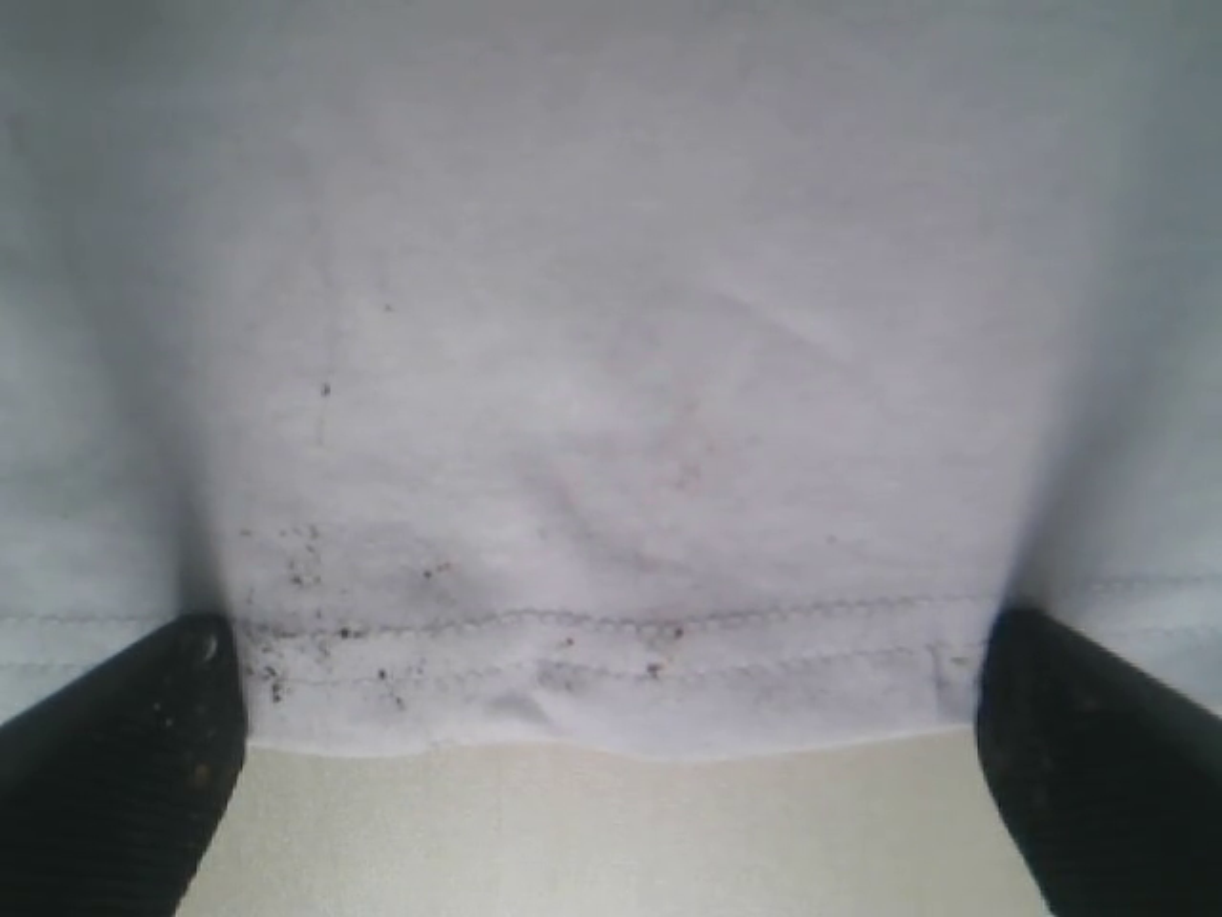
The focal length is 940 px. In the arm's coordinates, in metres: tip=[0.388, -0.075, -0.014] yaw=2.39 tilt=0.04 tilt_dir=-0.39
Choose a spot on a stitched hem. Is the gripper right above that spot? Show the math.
Stitched hem: pixel (611, 661)
Where the gripper would land: (620, 667)
Error right in the image ~ -0.001 m
Error up in the image ~ 0.000 m
Image right, in the arm's axes = (cos(yaw), sin(yaw)) = (cos(2.39), sin(2.39)) = (-0.731, 0.683)
Image up, in the arm's axes = (-sin(yaw), cos(yaw)) = (-0.683, -0.731)
Move = error right * image right + error up * image up = -0.001 * (-0.731, 0.683) + 0.000 * (-0.683, -0.731) = (0.001, -0.001) m
Goal = tip + move = (0.388, -0.075) + (0.001, -0.001) = (0.389, -0.076) m
Distance to move = sqrt(0.001**2 + (-0.001)**2) = 0.001 m
Lined up (within 0.02 m)? 0.001 < 0.02, so yes
